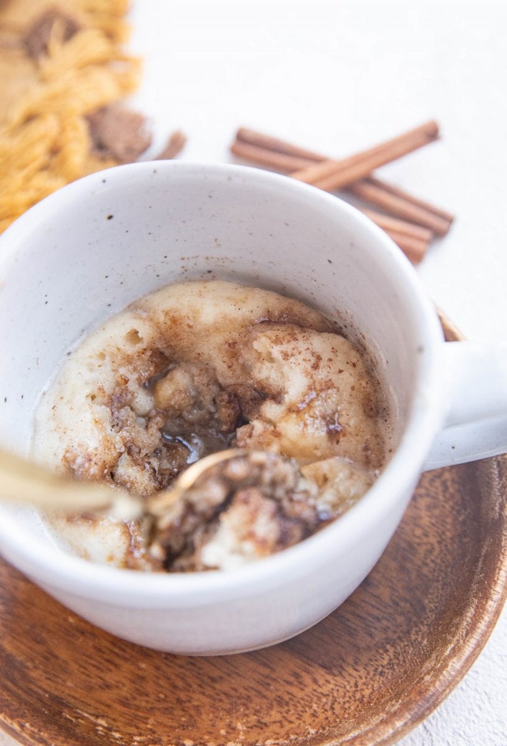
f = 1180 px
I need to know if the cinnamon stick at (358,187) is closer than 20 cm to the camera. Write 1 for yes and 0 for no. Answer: 0
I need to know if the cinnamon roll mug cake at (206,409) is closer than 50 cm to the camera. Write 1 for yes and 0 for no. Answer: 1
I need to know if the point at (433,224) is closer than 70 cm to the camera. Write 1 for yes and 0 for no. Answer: 1
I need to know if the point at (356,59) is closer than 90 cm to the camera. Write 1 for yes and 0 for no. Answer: 1
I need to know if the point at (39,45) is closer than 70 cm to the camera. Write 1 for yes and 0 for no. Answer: 1
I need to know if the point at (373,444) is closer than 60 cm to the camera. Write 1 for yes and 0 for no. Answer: 1
